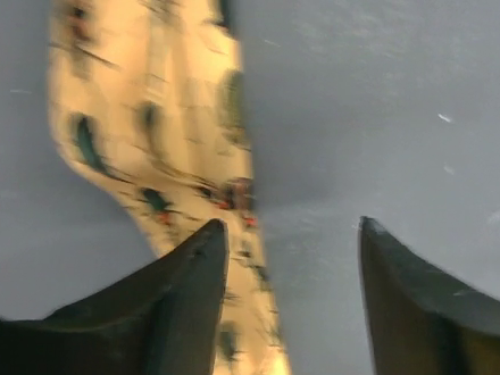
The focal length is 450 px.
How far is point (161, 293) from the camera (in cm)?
8.6
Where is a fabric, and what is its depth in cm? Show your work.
Position in the image: (144, 76)
Endpoints: (73, 168), (248, 144)
Size in the image = sqrt((248 - 73)^2 + (168 - 144)^2) = 177 px
True size: about 6.1 cm
Depth = focal length * true size / size in the image = 450 * 6.1 / 177 = 15.5 cm
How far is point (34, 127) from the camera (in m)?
0.157
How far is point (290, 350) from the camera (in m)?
0.199
